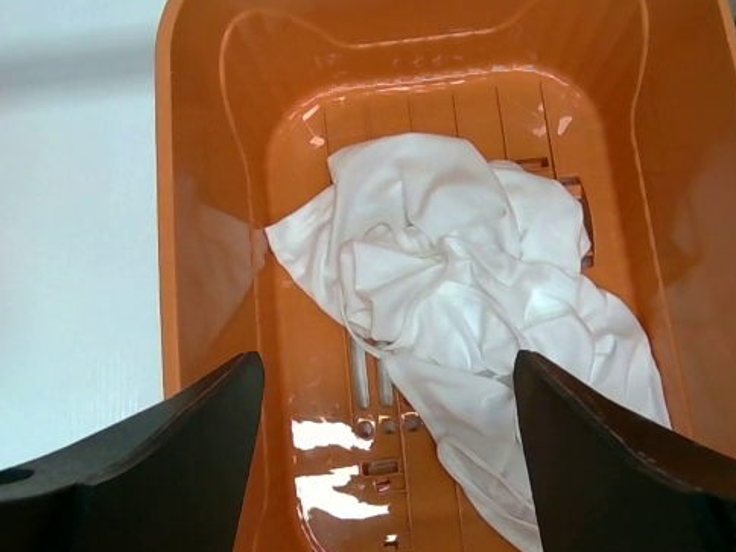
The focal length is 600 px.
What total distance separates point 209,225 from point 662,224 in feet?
0.867

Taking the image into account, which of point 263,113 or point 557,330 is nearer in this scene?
point 557,330

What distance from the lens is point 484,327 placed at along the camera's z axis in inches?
14.63

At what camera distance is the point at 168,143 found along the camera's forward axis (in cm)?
28.4

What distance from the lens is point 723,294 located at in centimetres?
29.4

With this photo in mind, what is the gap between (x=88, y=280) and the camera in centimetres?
45.2

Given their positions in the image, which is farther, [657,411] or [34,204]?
[34,204]

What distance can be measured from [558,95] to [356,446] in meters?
0.288

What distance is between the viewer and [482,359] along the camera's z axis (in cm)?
37.2

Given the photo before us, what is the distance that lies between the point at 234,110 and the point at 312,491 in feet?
0.810

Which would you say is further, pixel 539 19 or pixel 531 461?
pixel 539 19

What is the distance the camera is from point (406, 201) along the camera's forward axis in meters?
0.406

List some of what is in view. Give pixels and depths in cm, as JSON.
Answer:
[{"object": "crumpled white garment", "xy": [466, 306], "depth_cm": 37.4}, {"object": "orange basket", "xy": [192, 230], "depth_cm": 29.1}, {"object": "white worktop", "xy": [40, 306], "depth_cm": 45.1}]

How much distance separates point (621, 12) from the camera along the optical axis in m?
0.351

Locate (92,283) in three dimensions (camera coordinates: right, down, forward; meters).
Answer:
(-0.207, 0.006, 0.451)

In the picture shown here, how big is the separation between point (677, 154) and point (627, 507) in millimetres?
305

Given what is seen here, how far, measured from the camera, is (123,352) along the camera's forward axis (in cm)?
43.7

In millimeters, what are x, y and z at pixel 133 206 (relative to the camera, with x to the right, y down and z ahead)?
(-180, -53, 463)
